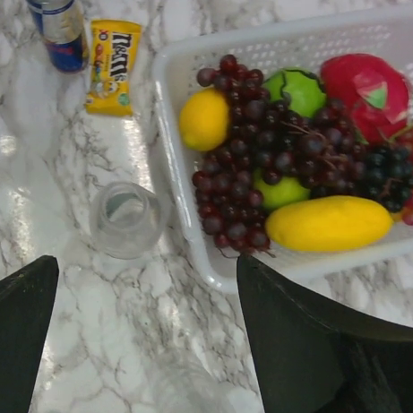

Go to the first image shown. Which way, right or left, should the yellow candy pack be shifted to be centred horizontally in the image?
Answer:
right
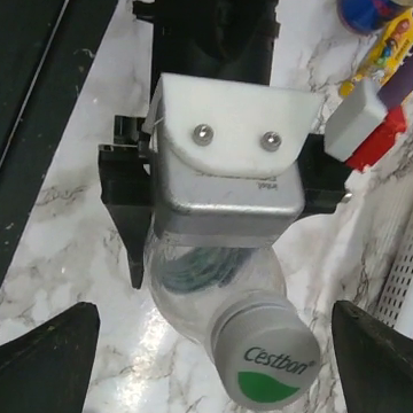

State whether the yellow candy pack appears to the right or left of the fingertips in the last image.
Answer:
right
